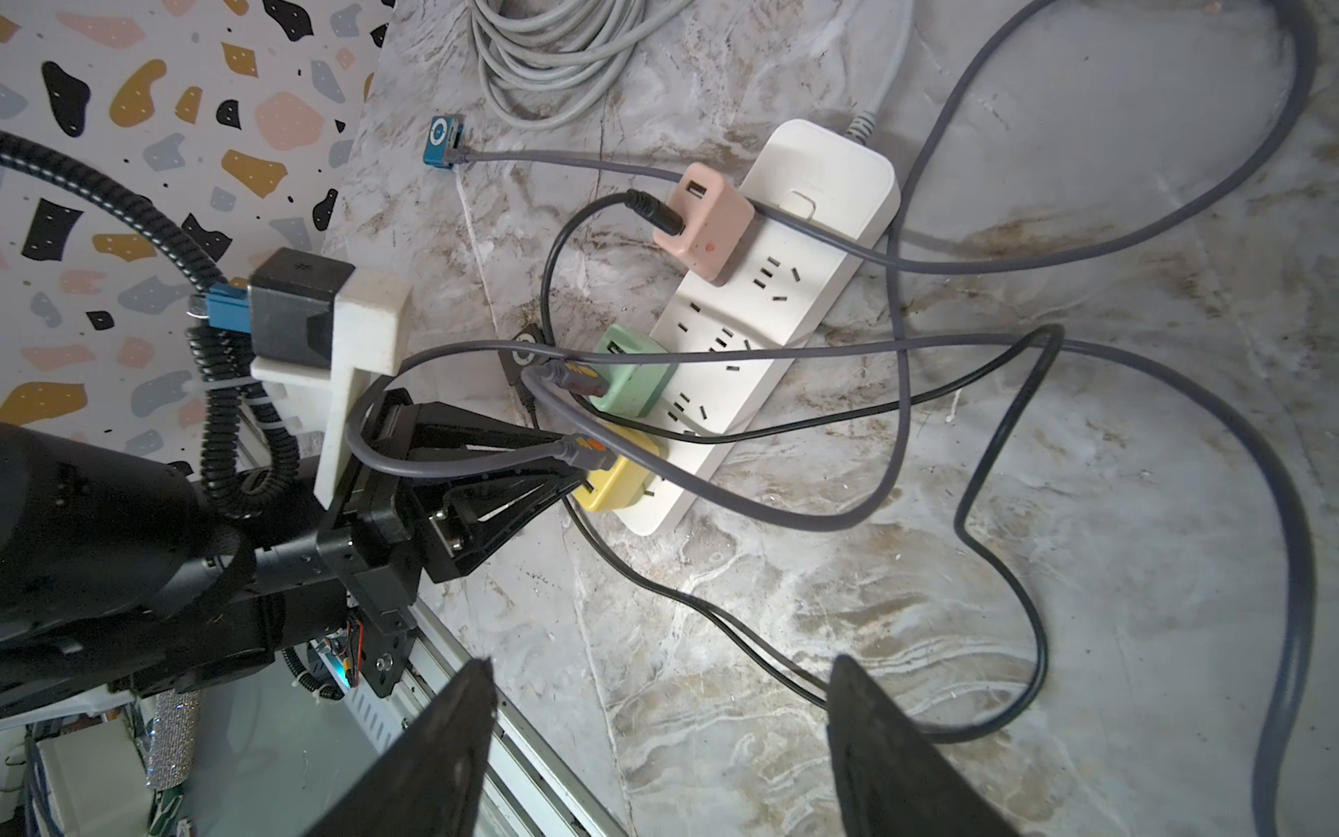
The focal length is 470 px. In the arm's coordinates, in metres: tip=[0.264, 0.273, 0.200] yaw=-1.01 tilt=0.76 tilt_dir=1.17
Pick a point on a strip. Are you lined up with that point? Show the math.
Strip: pixel (818, 166)
Spot straight below the gripper: (823, 561)
Error right in the picture ~ 0.011 m
Error up in the picture ~ 0.189 m
Picture right, in the arm's axes = (cos(yaw), sin(yaw)) = (cos(-1.01), sin(-1.01)) = (0.532, -0.847)
Picture up, in the arm's axes = (-sin(yaw), cos(yaw)) = (0.847, 0.532)
Move = error right * picture right + error up * picture up = 0.011 * (0.532, -0.847) + 0.189 * (0.847, 0.532) = (0.166, 0.091) m
New position = tip + move = (0.264, 0.273) + (0.166, 0.091) = (0.430, 0.364) m
Length of the move = sqrt(0.166**2 + 0.091**2) = 0.189 m
Lined up (within 0.02 m)? 0.189 >= 0.02, so no
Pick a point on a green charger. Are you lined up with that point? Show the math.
Green charger: pixel (633, 370)
Spot straight below the gripper: (823, 561)
Error right in the picture ~ -0.077 m
Error up in the picture ~ 0.091 m
Picture right, in the arm's axes = (cos(yaw), sin(yaw)) = (cos(-1.01), sin(-1.01)) = (0.532, -0.847)
Picture up, in the arm's axes = (-sin(yaw), cos(yaw)) = (0.847, 0.532)
Move = error right * picture right + error up * picture up = -0.077 * (0.532, -0.847) + 0.091 * (0.847, 0.532) = (0.036, 0.114) m
New position = tip + move = (0.264, 0.273) + (0.036, 0.114) = (0.300, 0.387) m
Length of the move = sqrt(0.036**2 + 0.114**2) = 0.120 m
Lined up (within 0.02 m)? 0.120 >= 0.02, so no
